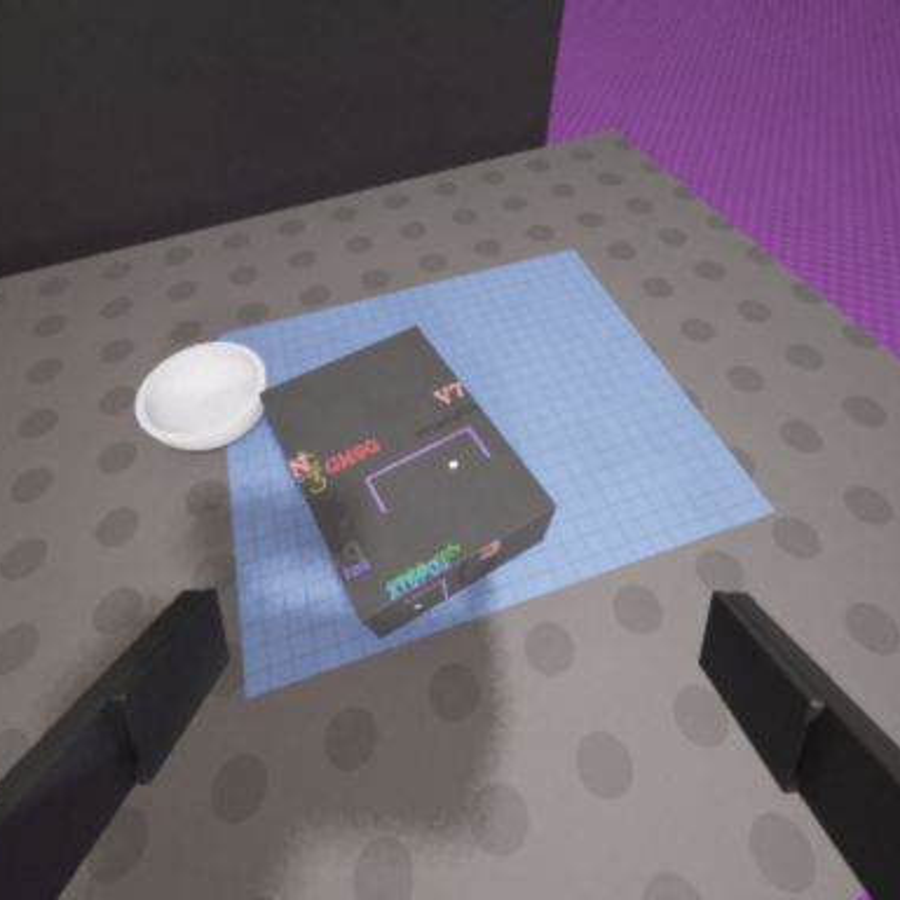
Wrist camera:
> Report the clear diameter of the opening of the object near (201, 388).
73 millimeters
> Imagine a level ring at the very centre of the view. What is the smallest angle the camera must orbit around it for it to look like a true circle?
31 deg
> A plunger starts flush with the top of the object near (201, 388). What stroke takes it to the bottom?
27 millimeters
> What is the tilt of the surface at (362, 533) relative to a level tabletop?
0 deg
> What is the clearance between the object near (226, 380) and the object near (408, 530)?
12 millimeters
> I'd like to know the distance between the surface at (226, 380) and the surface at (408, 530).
203 millimeters
